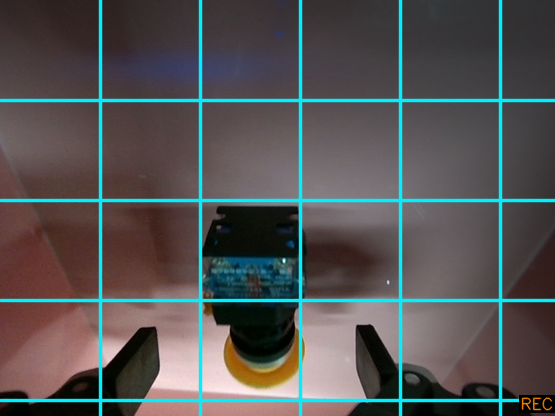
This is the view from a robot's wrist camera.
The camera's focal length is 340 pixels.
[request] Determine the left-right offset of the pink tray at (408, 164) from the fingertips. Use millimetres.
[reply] 57 mm to the right, more or less.
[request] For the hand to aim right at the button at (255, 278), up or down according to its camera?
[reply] Direction: up.
